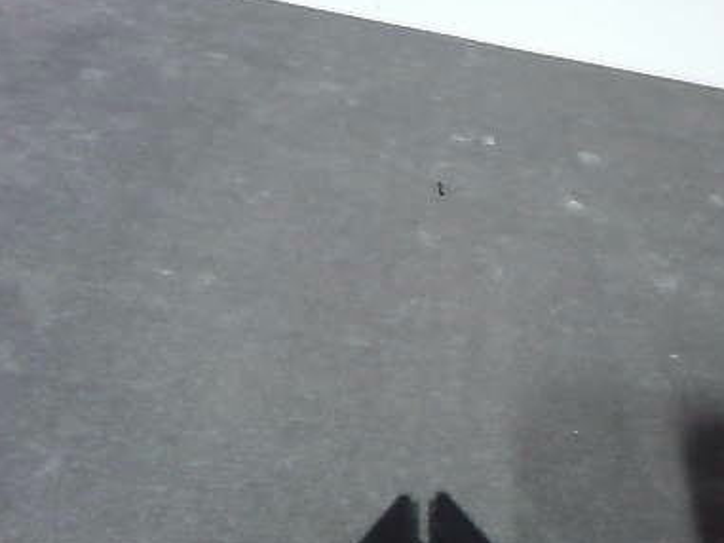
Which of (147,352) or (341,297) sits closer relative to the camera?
(147,352)

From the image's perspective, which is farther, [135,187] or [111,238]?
[135,187]

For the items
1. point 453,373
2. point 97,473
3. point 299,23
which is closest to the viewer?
point 97,473

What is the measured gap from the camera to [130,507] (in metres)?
0.270

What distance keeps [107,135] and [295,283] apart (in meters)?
0.160

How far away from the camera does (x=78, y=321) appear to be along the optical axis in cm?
34.3

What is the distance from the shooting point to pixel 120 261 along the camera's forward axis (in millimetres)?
382

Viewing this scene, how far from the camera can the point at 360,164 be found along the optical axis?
501 millimetres

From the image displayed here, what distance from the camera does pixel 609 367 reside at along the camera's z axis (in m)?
0.367

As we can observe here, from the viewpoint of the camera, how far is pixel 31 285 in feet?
1.174

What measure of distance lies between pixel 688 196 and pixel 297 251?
0.269 meters

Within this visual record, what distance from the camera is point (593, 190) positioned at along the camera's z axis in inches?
20.44

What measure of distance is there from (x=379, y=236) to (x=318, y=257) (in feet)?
0.133

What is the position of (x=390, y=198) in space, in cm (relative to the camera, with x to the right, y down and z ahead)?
(1.6, -4.0, 47.1)

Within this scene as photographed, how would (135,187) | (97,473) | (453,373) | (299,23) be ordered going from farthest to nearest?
1. (299,23)
2. (135,187)
3. (453,373)
4. (97,473)

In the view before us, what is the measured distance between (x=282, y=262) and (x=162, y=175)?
0.093 m

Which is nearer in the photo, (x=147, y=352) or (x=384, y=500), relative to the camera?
(x=384, y=500)

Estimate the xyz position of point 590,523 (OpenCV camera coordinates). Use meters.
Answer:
(0.078, 0.087, 0.288)

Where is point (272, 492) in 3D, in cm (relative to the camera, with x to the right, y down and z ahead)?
(-2.9, 7.2, 28.2)

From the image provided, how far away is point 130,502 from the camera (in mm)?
271

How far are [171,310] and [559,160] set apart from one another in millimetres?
292

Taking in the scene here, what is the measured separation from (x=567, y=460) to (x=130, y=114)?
323 mm

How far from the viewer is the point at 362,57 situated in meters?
0.656
